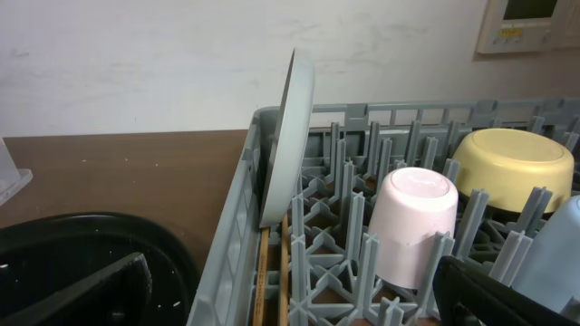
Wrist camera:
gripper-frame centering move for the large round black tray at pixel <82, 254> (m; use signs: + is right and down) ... (-0.234, +0.161)
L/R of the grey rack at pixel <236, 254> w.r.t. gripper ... left
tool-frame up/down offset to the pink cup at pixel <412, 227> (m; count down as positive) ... +0.066
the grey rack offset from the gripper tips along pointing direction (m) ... 0.105
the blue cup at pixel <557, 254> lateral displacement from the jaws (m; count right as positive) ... +0.187
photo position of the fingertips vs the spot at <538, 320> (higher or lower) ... higher
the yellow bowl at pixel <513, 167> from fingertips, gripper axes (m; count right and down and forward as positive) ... (+0.219, +0.051, +0.186)
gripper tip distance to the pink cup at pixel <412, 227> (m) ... 0.159
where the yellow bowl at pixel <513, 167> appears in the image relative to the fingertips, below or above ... above
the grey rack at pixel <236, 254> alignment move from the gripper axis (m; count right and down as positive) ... (-0.040, +0.088)
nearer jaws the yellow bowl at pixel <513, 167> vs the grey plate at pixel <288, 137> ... grey plate
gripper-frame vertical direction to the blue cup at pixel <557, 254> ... down
